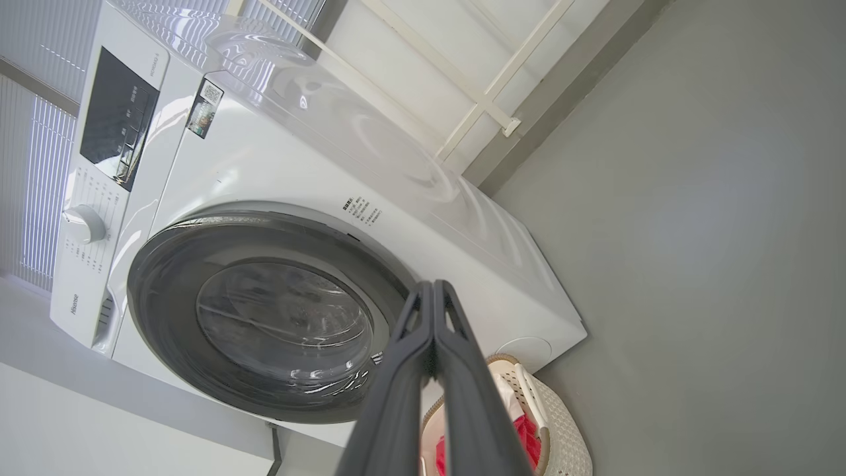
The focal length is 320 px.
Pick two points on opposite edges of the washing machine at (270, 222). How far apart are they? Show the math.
True size ~ 80.7 cm
Edges: (72, 150), (582, 337)
Apparent size = sqrt((582 - 72)**2 + (337 - 150)**2) = 543 px
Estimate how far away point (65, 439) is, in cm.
140.5
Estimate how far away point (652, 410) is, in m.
0.455
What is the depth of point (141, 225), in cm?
44.8
